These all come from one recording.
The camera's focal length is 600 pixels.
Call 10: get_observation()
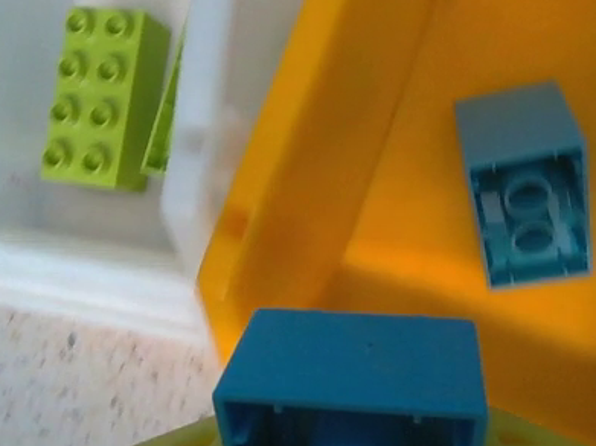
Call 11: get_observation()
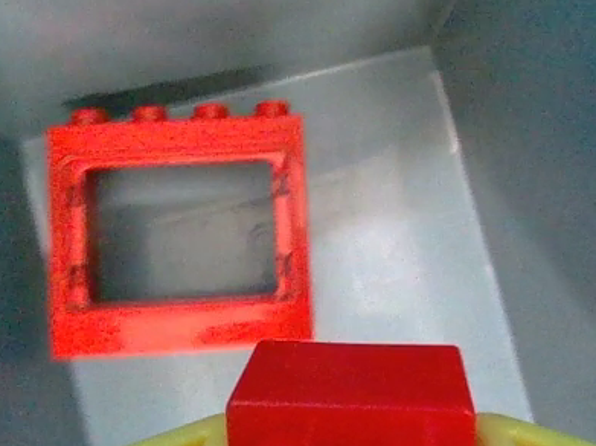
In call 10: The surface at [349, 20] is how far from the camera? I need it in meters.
Approximately 0.136 m.
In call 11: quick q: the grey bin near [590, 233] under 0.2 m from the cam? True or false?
True.
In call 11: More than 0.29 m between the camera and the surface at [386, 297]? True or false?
False.
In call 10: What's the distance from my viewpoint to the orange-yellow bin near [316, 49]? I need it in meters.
Approximately 0.131 m.
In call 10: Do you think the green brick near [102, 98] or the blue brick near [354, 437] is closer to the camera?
The blue brick.
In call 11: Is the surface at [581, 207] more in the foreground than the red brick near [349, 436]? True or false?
False.
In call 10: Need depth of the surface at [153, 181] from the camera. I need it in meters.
Approximately 0.226 m.
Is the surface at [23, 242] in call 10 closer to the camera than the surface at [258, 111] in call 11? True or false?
False.
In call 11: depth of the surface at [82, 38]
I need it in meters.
Approximately 0.130 m.
